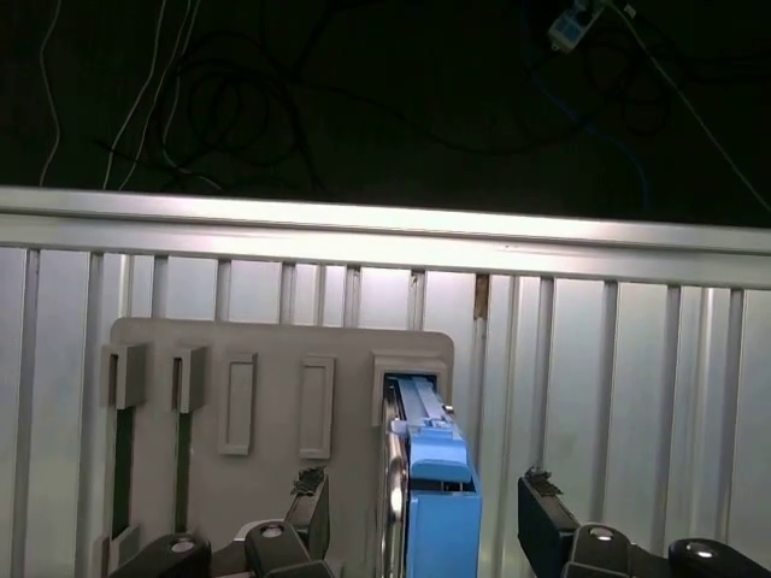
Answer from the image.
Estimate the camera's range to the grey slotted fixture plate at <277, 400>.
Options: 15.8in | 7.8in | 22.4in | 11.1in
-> 11.1in
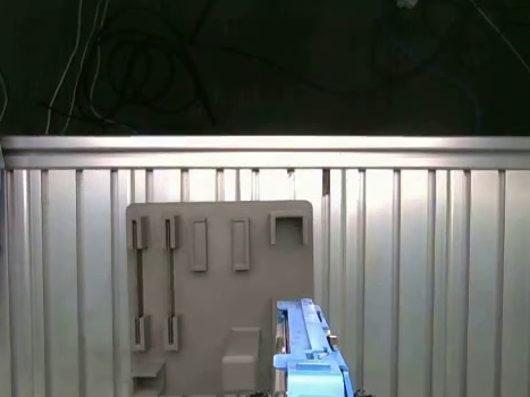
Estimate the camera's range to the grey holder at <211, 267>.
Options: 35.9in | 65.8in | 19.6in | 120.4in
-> 19.6in
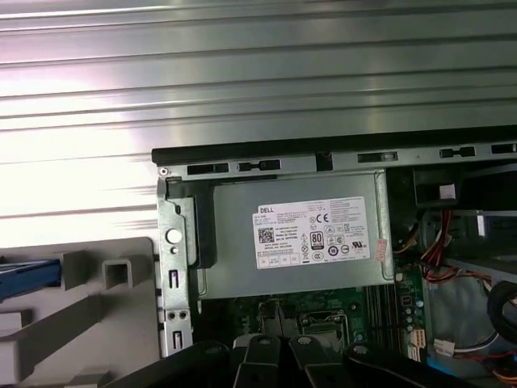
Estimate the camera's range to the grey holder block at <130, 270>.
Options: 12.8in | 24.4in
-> 12.8in
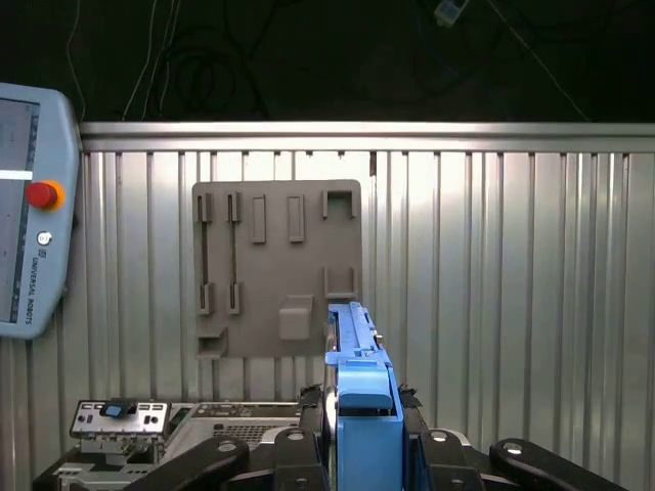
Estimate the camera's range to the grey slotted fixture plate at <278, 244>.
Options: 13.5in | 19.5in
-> 19.5in
